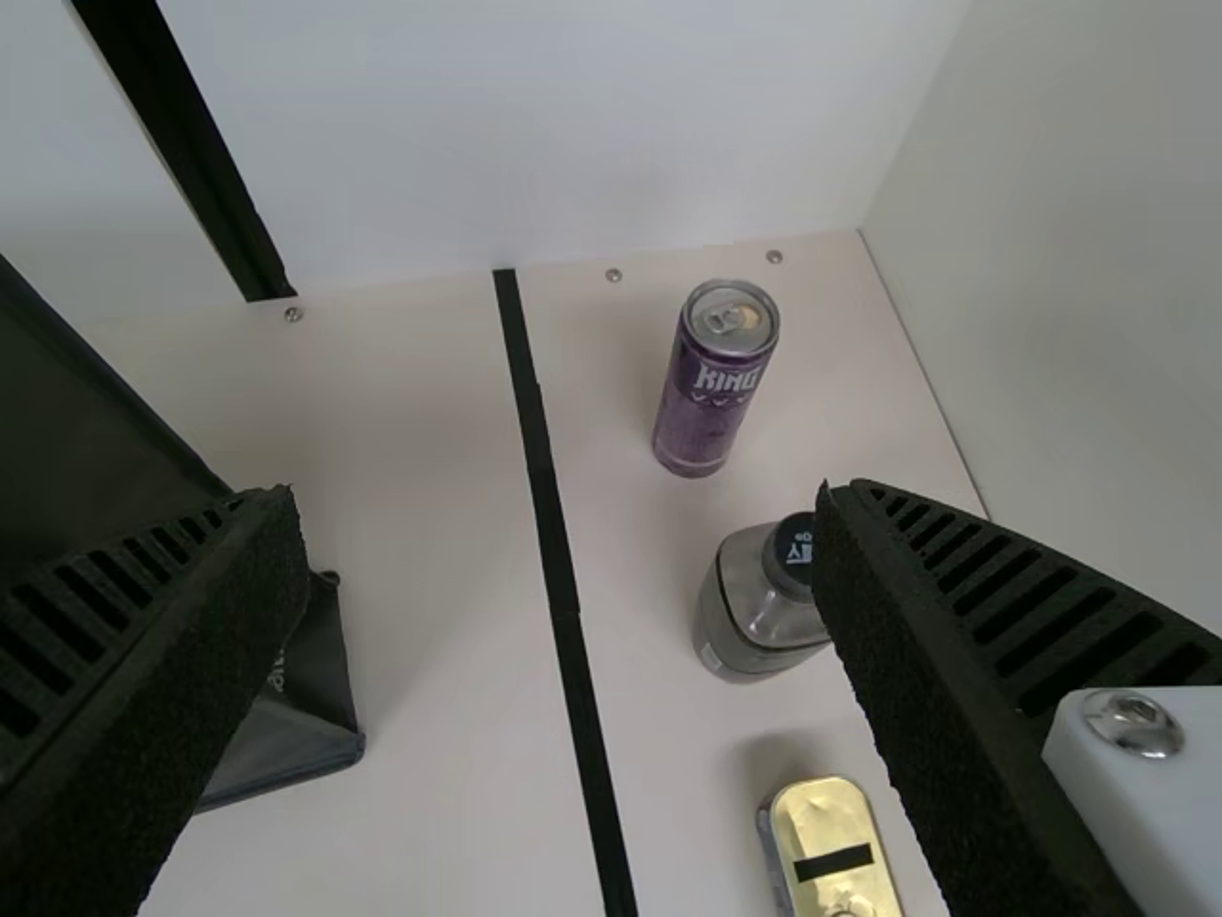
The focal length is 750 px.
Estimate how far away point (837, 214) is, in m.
0.63
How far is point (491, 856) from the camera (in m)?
0.42
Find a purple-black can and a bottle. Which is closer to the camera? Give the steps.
Purple-black can: pixel (728, 333), depth ≈ 41.2 cm
Bottle: pixel (757, 616), depth ≈ 36.4 cm
Compare the depths: 36.4 < 41.2
Closer to the camera: bottle
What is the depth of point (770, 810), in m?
0.40
